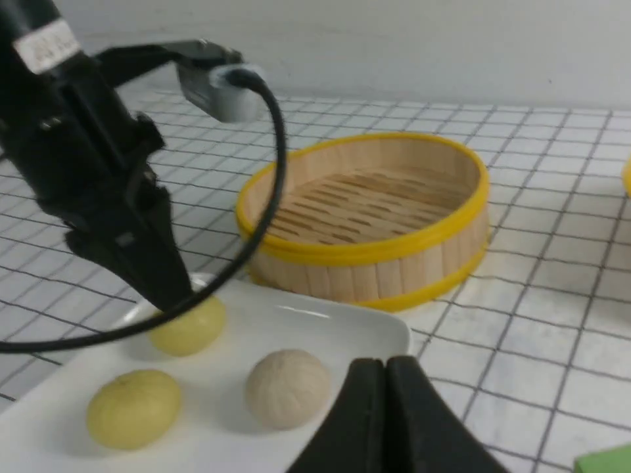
Q: Which would the camera see as farther away: the point at (345,96) or the point at (438,29)? Reply in plain English.
A: Probably the point at (345,96).
Q: What's the camera-distance offset of the point at (237,140) beyond the point at (349,418)? Reply in plain English.
A: 782 millimeters farther.
Q: What distance is the point at (351,186) from the camera at? Reply in plain English.
A: 621 millimeters.
Q: Would the point at (612,249) be farther from the viewpoint than the point at (327,184)? True or false?
A: false
